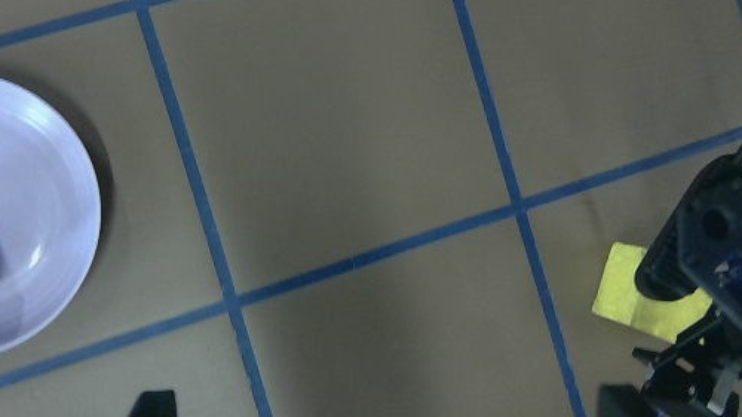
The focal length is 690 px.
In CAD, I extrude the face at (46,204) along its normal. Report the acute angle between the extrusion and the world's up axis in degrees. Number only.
4
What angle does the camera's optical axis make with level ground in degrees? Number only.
79
